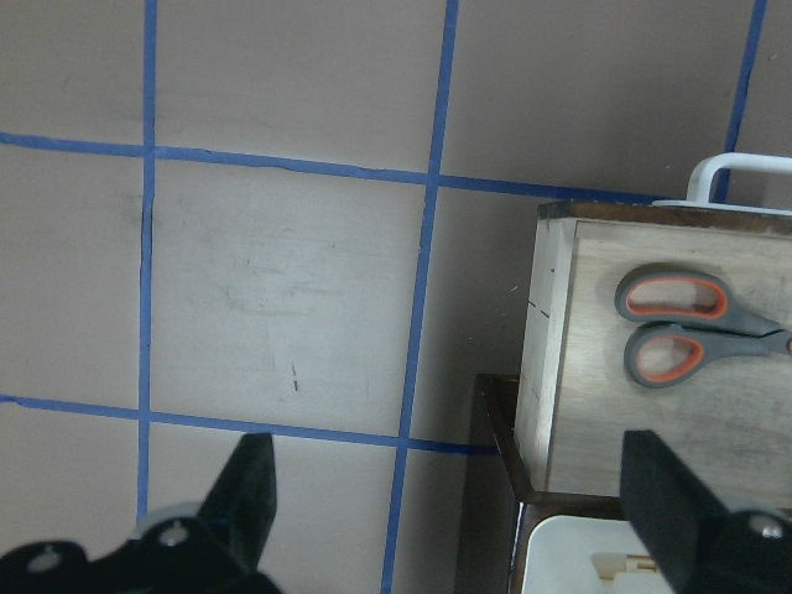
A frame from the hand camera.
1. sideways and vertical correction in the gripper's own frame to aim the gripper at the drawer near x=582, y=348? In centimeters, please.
right 9.9 / down 4.2
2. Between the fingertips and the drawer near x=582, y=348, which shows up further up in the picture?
the drawer near x=582, y=348
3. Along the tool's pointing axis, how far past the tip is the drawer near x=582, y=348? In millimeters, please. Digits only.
219
